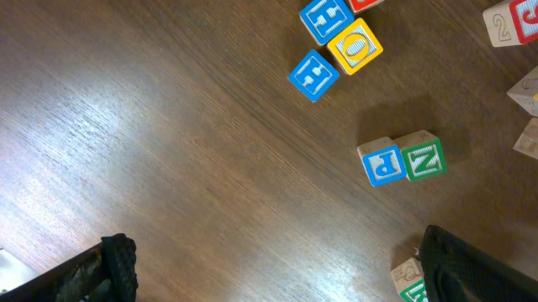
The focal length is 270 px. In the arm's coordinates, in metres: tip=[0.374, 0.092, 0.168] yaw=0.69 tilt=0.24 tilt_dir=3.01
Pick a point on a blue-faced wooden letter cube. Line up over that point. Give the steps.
Blue-faced wooden letter cube: at (380, 154)
Spot straight below the gripper: (299, 136)
Offset right in the image: about 0.069 m
Offset up in the image: about -0.005 m
Image right, in the arm's axes = (cos(yaw), sin(yaw)) = (cos(0.69), sin(0.69)) = (0.771, 0.637)
Image up, in the arm's axes = (-sin(yaw), cos(yaw)) = (-0.637, 0.771)
Move = offset right * image right + offset up * image up = 0.069 * (0.771, 0.637) + (-0.005) * (-0.637, 0.771) = (0.056, 0.040) m
Goal = tip + move = (0.374, 0.092) + (0.056, 0.040) = (0.430, 0.132) m
Distance to move = sqrt(0.056^2 + 0.040^2) = 0.069 m
Lined up already (within 0.02 m)? 0.069 >= 0.02, so no
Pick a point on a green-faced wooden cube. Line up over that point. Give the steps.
Green-faced wooden cube: at (419, 145)
Spot straight below the gripper: (299, 136)
Offset right in the image: about 0.098 m
Offset up in the image: about 0.004 m
Image right, in the arm's axes = (cos(yaw), sin(yaw)) = (cos(0.69), sin(0.69)) = (0.771, 0.637)
Image up, in the arm's axes = (-sin(yaw), cos(yaw)) = (-0.637, 0.771)
Move = offset right * image right + offset up * image up = 0.098 * (0.771, 0.637) + 0.004 * (-0.637, 0.771) = (0.073, 0.066) m
Goal = tip + move = (0.374, 0.092) + (0.073, 0.066) = (0.447, 0.158) m
Distance to move = sqrt(0.073^2 + 0.066^2) = 0.098 m
Lined up already (within 0.02 m)? 0.098 >= 0.02, so no
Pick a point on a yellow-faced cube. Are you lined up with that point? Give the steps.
Yellow-faced cube: at (354, 46)
Spot straight below the gripper: (299, 136)
Offset right in the image: about 0.040 m
Offset up in the image: about 0.078 m
Image right, in the arm's axes = (cos(yaw), sin(yaw)) = (cos(0.69), sin(0.69)) = (0.771, 0.637)
Image up, in the arm's axes = (-sin(yaw), cos(yaw)) = (-0.637, 0.771)
Move = offset right * image right + offset up * image up = 0.040 * (0.771, 0.637) + 0.078 * (-0.637, 0.771) = (-0.019, 0.086) m
Goal = tip + move = (0.374, 0.092) + (-0.019, 0.086) = (0.355, 0.178) m
Distance to move = sqrt((-0.019)^2 + 0.086^2) = 0.088 m
Lined up (within 0.02 m)? 0.088 >= 0.02, so no
